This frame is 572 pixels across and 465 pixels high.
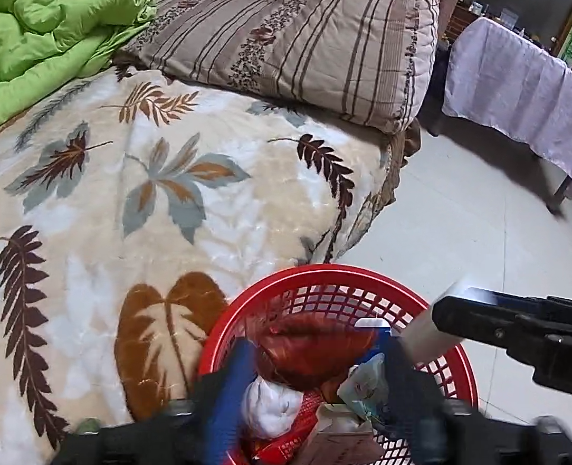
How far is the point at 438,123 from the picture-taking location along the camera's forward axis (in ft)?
5.19

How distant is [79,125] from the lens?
381 mm

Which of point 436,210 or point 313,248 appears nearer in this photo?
point 313,248

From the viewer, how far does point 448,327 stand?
0.459 feet

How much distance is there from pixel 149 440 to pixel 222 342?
0.476 feet

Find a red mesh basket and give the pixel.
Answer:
(447,374)

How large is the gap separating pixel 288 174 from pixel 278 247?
10.2cm

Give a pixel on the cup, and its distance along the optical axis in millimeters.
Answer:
(429, 340), 154 millimeters

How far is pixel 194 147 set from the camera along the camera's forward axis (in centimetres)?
36.9

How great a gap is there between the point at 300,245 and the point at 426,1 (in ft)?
1.51

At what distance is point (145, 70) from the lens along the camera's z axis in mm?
504

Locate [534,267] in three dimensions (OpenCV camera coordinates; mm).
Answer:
(1004, 121, 1030)

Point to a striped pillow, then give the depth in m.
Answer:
(305, 52), 0.449 m

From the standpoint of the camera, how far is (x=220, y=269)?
0.868 ft

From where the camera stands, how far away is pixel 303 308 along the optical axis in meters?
0.28

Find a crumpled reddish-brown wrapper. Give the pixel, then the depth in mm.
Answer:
[315,353], 264 mm

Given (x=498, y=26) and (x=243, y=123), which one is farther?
(x=498, y=26)

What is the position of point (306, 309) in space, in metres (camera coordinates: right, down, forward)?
(0.018, 0.067, 0.278)

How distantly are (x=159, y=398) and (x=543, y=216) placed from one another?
1832 mm

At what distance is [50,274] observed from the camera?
0.21 metres

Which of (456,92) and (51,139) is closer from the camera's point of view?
(51,139)

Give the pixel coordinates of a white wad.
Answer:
(270, 406)

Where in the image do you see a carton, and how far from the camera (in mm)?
(331, 448), 229 mm
